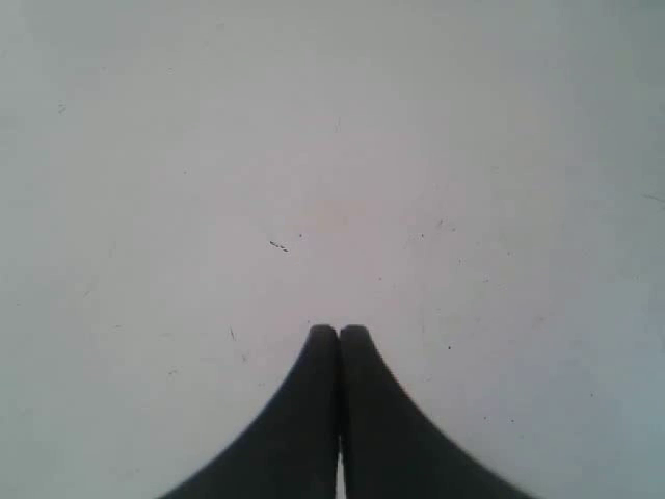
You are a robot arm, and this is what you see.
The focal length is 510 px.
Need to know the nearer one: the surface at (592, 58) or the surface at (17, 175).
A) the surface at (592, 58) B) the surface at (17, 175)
B)
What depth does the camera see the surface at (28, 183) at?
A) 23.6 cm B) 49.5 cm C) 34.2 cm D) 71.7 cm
C)
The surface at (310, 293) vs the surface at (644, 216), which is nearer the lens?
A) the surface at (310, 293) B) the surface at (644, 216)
A)
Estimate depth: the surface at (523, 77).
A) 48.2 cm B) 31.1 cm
A)
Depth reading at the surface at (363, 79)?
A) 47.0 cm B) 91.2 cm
A)
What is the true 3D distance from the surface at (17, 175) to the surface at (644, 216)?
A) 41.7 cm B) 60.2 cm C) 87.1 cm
A)
